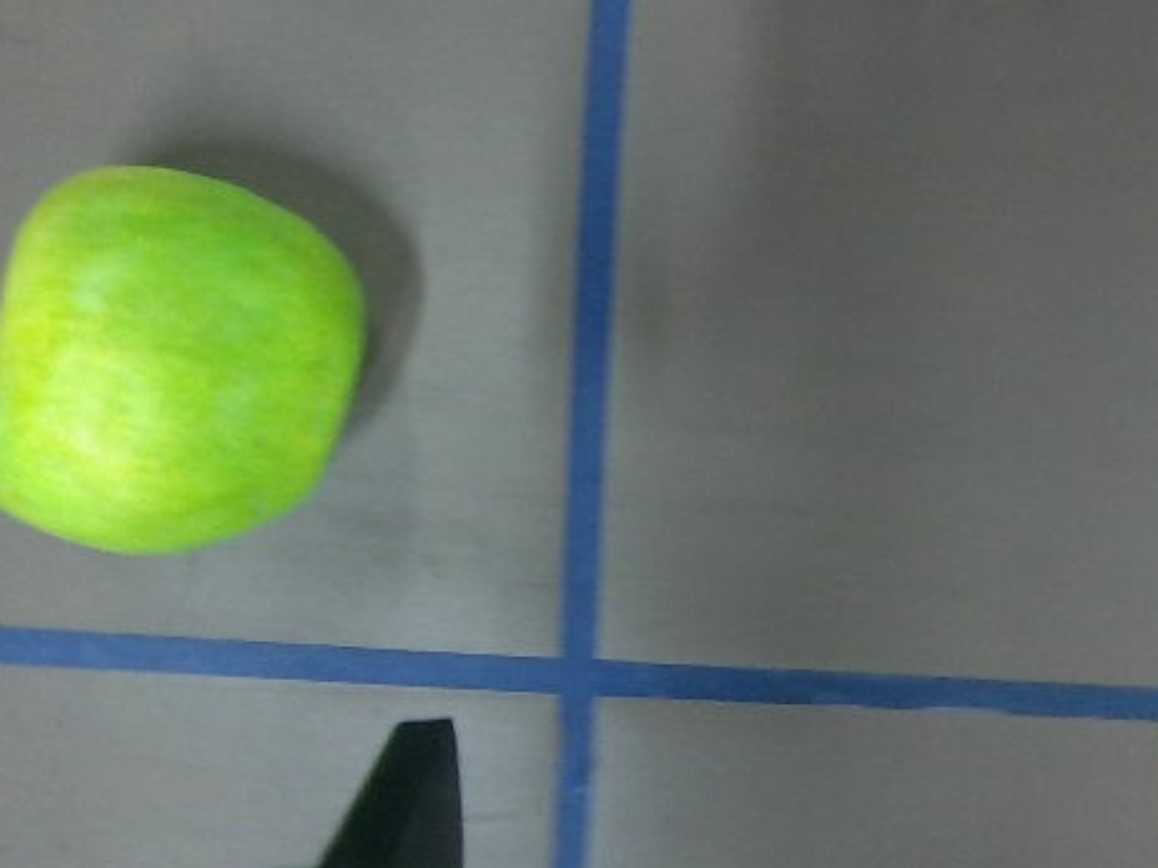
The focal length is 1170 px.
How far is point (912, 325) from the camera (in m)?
0.316
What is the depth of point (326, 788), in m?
0.315
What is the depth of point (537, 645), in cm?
31.6
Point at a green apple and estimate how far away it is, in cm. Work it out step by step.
Pixel: (174, 348)
Opposite edges: (130, 552), (214, 179)
Size in the image = sqrt((214 - 130)^2 + (552 - 179)^2) = 382 px
Real size ≈ 8.0 cm
Depth = focal length * real size / size in the image = 1170 * 8.0 / 382 = 24.5 cm
